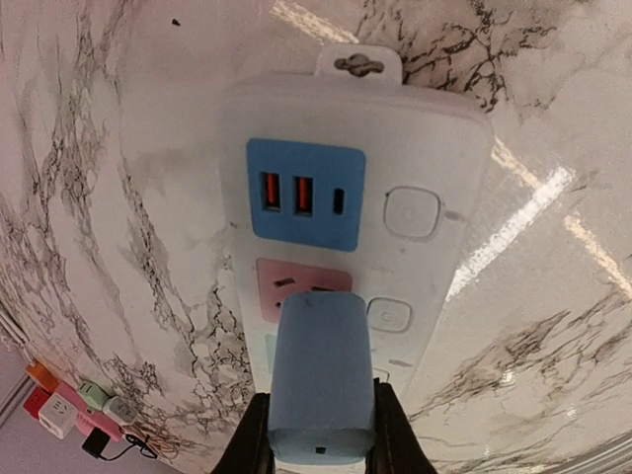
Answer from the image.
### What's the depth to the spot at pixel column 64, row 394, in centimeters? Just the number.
45.9

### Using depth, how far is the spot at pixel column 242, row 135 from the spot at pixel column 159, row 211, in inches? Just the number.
3.6

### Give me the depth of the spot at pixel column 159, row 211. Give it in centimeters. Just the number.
16.0

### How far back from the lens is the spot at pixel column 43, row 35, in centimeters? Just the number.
11.8

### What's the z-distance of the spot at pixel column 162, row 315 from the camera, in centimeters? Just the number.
21.4

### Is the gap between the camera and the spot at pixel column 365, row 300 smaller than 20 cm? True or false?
True.

